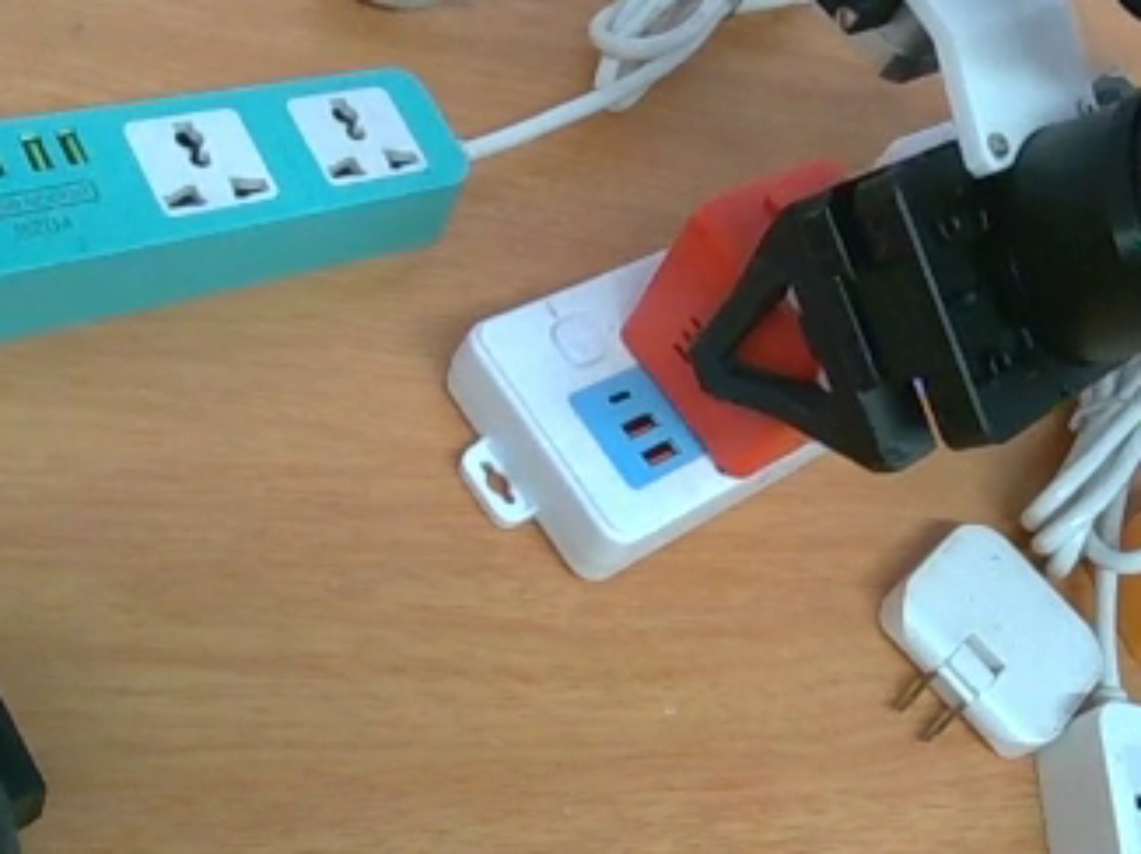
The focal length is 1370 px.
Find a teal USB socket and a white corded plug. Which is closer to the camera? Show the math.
Teal USB socket: at (40, 222), depth ≈ 35.2 cm
White corded plug: at (995, 642), depth ≈ 42.3 cm
Depths: 35.2 < 42.3
Closer: teal USB socket
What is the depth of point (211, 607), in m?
0.346
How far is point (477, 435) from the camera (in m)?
0.406
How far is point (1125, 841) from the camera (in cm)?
38.3
